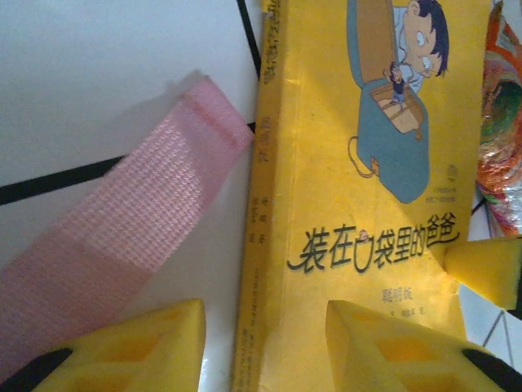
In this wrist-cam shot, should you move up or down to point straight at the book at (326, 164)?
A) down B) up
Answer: B) up
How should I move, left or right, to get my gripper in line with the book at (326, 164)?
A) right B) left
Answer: A) right
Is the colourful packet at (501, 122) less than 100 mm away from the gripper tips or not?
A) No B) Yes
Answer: A) No
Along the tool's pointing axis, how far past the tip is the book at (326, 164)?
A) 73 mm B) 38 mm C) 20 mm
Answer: B) 38 mm
